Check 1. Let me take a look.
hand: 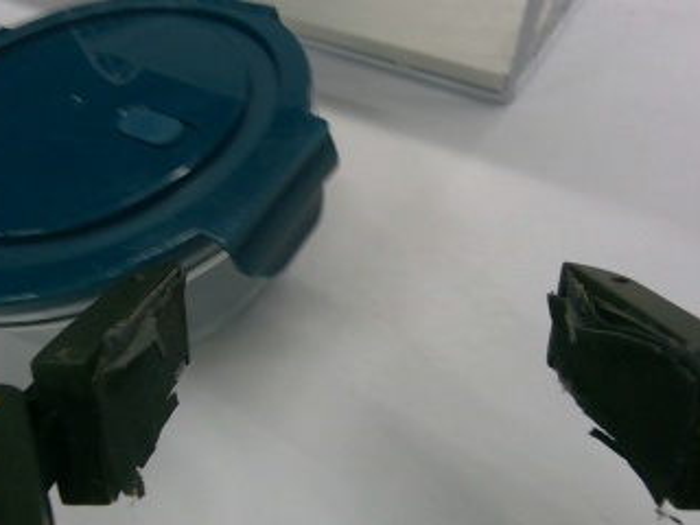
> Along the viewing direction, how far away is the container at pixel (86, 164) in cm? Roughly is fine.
About 13 centimetres.
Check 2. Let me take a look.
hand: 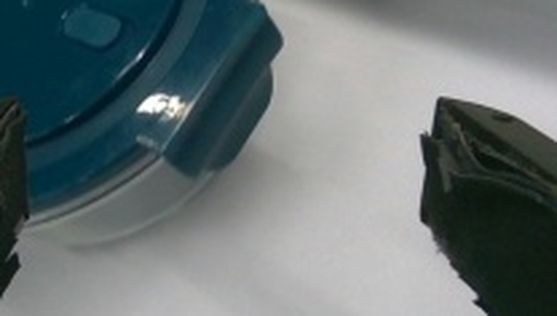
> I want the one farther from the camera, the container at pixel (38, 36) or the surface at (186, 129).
My answer is the container at pixel (38, 36).
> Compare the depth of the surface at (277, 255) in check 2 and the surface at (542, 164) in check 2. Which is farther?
The surface at (277, 255) in check 2 is the more distant one.
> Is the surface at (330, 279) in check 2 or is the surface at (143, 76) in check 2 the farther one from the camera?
The surface at (330, 279) in check 2 is further away.
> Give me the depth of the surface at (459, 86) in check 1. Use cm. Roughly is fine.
Depth: 25 centimetres.
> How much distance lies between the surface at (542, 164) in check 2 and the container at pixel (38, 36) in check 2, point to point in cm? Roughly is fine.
roughly 14 centimetres
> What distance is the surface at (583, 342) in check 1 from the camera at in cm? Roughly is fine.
That's 9 centimetres.
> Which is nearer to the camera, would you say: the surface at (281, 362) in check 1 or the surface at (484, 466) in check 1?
I'd say the surface at (484, 466) in check 1.
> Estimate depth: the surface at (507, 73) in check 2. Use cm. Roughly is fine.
Roughly 21 centimetres.
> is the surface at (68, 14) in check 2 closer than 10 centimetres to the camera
no
